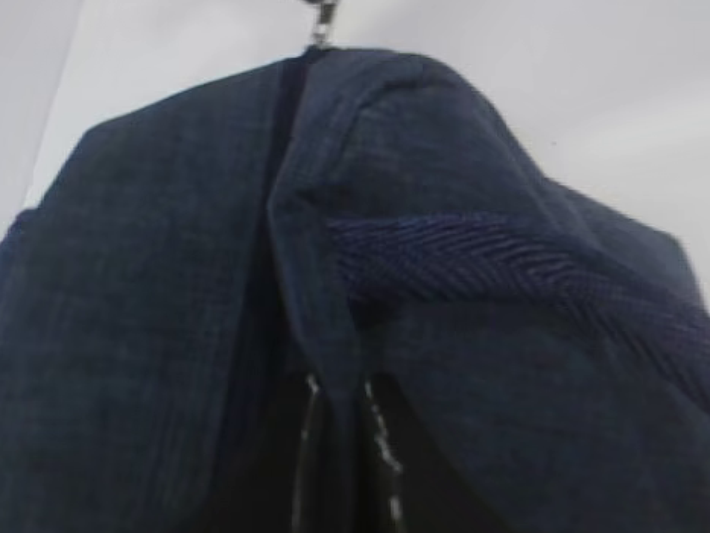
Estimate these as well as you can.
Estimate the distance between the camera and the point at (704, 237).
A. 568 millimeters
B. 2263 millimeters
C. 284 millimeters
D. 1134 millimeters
C
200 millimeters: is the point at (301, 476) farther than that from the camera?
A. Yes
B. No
B
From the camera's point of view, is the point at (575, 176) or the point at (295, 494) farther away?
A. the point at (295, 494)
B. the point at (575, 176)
B
